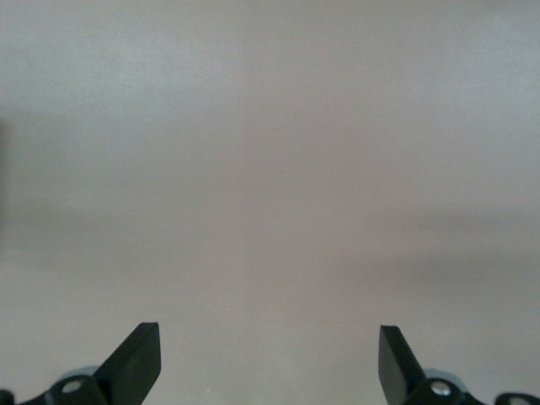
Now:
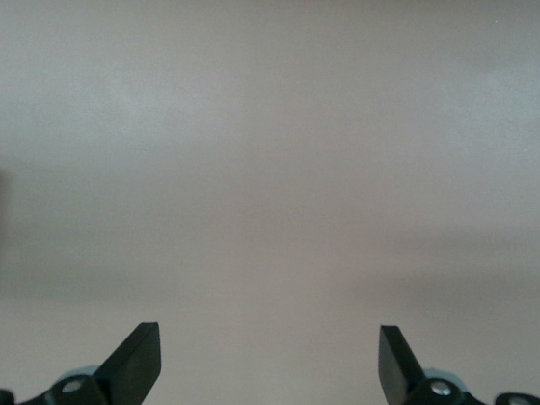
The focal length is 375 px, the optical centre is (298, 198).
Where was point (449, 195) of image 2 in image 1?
[452, 141]
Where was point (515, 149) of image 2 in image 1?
[521, 94]
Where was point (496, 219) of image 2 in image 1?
[499, 166]
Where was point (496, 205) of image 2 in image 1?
[499, 152]
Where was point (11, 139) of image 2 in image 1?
[6, 86]
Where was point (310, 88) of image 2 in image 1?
[310, 30]
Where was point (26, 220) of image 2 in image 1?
[26, 169]
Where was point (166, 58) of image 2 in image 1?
[161, 0]
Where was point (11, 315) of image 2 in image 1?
[17, 264]
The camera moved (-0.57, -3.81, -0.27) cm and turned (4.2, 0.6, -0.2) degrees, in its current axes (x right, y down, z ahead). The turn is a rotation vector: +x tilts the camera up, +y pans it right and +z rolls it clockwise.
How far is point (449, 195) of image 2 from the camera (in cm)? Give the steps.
In image 1: (452, 141)
Lens distortion: small
Corrected for the turn = (452, 141) rotated by (-4.2, -0.6, 0.2) degrees = (446, 170)
Disparity in y = 170 - 195 = -25 px
Pixels from centre = 170 - 198 = -28 px
Depth = (focal length × move down - pixels from centre × move ahead) / disparity = (375 × (-3.81) - (-28) × (-0.27)) / (-25) = (-1428.75 - 7.56) / (-25) = -1436.31 / (-25) = 57.5 cm
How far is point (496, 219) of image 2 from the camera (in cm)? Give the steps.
In image 1: (499, 166)
Lens distortion: small
Corrected for the turn = (499, 166) rotated by (-4.2, -0.6, 0.2) degrees = (493, 194)
Disparity in y = 194 - 219 = -25 px
Pixels from centre = 194 - 198 = -4 px
Depth = (focal length × move down - pixels from centre × move ahead) / disparity = (375 × (-3.81) - (-4) × (-0.27)) / (-25) = (-1428.75 - 1.08) / (-25) = -1429.83 / (-25) = 57.2 cm
